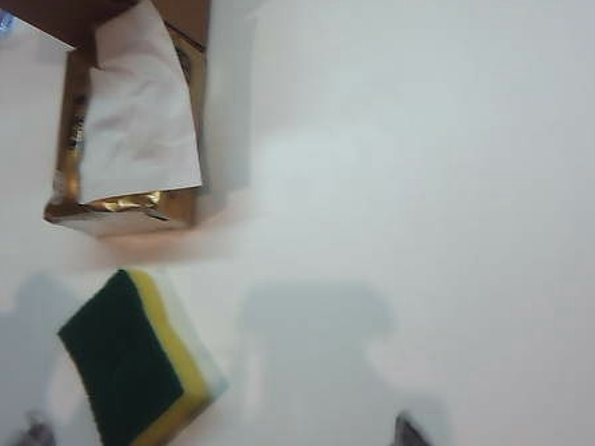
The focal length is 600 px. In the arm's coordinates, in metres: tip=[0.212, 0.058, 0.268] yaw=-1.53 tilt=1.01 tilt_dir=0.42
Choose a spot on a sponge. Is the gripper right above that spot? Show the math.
Sponge: at (135, 365)
Where the gripper would land: (532, 423)
Gap right in the image ≈ -0.231 m
Gap up in the image ≈ 0.029 m
Image right, in the arm's axes = (cos(yaw), sin(yaw)) = (cos(-1.53), sin(-1.53)) = (0.041, -0.999)
Image up, in the arm's axes = (-sin(yaw), cos(yaw)) = (0.999, 0.041)
Move = gap right × image right + gap up × image up = -0.231 × (0.041, -0.999) + 0.029 × (0.999, 0.041) = (0.019, 0.232) m
New position = tip + move = (0.212, 0.058) + (0.019, 0.232) = (0.231, 0.290) m
Distance to move = √(0.019² + 0.232²) = 0.233 m
Lined up (within 0.02 m)? 0.233 ≥ 0.02, so no
